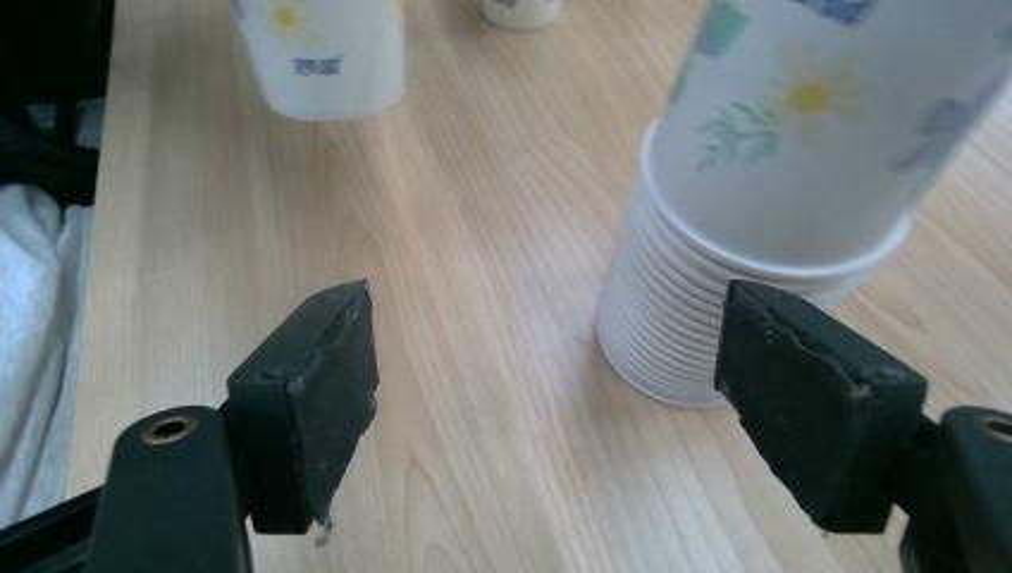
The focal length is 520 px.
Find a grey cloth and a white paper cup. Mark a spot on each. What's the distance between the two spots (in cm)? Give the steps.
Grey cloth: at (44, 232), depth: about 26.3 cm
White paper cup: at (325, 44), depth: about 16.5 cm
Difference in the image plane: about 18.5 cm
Depth difference = 26.3 - 16.5 = 9.8 cm
Total distance = sqrt(difference in the image plane^2 + depth difference^2) = sqrt(18.5^2 + 9.8^2) = 20.9 cm
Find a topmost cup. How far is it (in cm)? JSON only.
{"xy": [834, 89], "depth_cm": 9.5}
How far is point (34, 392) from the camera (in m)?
0.212
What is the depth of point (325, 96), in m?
0.176
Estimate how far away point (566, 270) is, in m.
0.243
